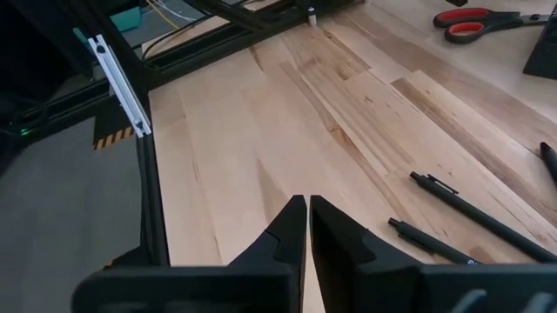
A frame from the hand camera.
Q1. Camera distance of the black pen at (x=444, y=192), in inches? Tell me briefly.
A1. The depth is 9.9 inches.

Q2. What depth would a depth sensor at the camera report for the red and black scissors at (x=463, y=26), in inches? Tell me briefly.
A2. Looks like 15.0 inches.

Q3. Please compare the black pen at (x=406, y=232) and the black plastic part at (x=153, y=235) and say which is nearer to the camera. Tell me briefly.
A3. The black pen is nearer the lens.

